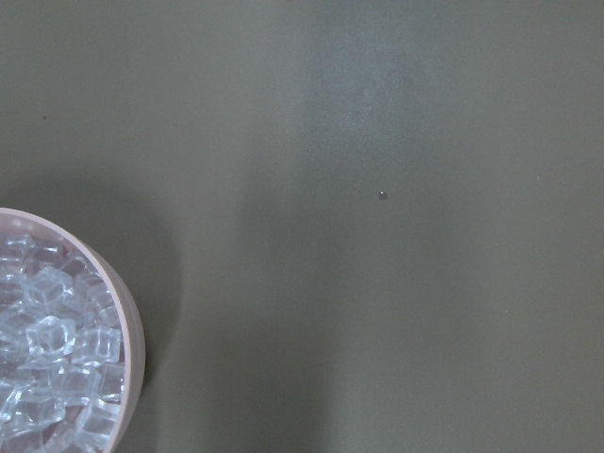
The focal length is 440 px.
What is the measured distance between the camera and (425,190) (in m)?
0.357

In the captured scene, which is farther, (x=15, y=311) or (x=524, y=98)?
(x=524, y=98)

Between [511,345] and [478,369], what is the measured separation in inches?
1.24

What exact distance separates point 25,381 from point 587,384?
400 mm

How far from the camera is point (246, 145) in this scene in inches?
14.61

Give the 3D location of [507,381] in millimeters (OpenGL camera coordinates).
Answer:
(155, -119, -331)

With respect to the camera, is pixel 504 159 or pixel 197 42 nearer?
pixel 504 159

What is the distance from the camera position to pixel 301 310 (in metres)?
0.348

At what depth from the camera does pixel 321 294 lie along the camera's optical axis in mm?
349

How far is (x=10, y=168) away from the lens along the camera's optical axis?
1.248 ft

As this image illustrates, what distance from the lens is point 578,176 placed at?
1.153 ft

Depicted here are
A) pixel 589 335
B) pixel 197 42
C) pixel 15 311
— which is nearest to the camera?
pixel 15 311

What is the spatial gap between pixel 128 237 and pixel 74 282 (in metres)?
0.069

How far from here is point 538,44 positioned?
14.57 inches

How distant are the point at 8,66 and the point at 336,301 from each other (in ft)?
1.192

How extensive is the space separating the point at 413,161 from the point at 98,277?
0.257 meters

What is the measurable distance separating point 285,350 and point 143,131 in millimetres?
221

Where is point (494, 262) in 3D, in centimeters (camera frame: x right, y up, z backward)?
(15.1, -3.0, -34.5)

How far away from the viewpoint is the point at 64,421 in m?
0.285

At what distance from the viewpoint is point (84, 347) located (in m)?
0.292

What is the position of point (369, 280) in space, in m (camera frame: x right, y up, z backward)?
(0.053, -0.044, -0.348)

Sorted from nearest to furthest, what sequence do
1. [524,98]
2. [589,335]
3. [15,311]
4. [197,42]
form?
[15,311] → [589,335] → [524,98] → [197,42]
